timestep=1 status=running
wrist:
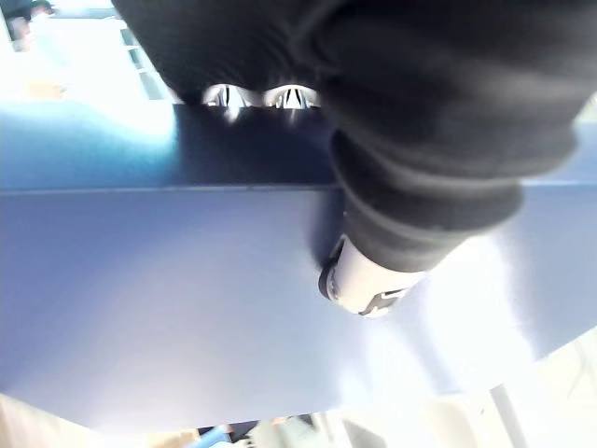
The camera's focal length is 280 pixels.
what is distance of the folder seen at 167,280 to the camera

around 8.9 cm

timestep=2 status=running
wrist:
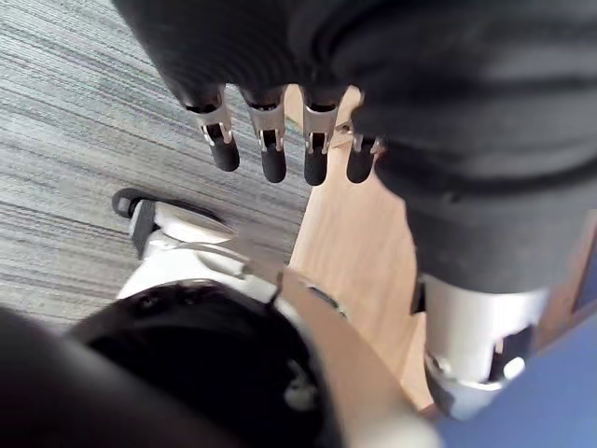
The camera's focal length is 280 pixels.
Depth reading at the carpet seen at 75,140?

around 48.9 cm

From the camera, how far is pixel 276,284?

around 11.6 cm

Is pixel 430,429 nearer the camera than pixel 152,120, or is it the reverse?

pixel 430,429

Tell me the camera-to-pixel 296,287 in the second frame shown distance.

around 11.7 cm

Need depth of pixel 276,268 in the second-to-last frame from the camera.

around 9.4 cm

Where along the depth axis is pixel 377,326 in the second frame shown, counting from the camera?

around 68.8 cm

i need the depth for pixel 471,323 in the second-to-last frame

around 19.9 cm

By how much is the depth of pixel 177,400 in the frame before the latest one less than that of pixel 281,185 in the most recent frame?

41.8 cm

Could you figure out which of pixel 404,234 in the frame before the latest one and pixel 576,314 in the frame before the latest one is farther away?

pixel 576,314 in the frame before the latest one

